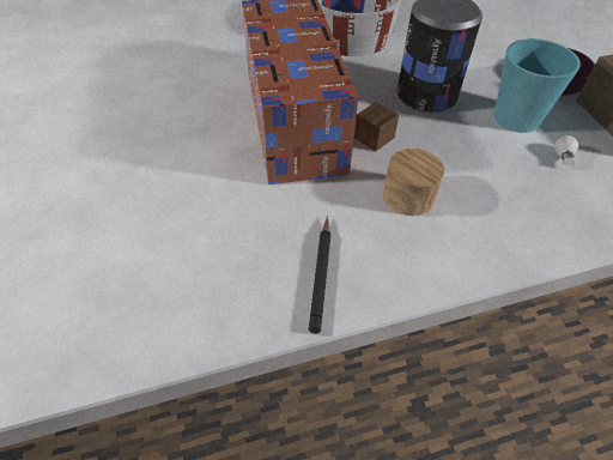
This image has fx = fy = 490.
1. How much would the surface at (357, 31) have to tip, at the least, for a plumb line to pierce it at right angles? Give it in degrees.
85
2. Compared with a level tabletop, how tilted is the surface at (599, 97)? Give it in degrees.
90
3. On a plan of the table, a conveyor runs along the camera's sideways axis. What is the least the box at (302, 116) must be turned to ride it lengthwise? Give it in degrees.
80
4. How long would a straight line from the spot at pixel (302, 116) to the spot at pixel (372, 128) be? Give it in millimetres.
106
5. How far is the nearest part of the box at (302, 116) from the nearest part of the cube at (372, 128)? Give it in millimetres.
18
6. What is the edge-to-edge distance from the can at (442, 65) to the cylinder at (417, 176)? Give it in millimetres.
111
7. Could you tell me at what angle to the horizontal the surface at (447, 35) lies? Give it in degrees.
89
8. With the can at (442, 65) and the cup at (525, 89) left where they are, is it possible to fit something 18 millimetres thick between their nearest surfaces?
yes
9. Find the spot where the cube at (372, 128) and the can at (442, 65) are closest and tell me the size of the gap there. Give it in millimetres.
53
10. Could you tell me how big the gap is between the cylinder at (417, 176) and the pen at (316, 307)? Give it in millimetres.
62
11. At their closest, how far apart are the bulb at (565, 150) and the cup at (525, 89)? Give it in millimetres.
30
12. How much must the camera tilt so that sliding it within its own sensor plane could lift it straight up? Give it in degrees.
51
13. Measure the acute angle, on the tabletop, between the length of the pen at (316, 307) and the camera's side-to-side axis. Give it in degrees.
84
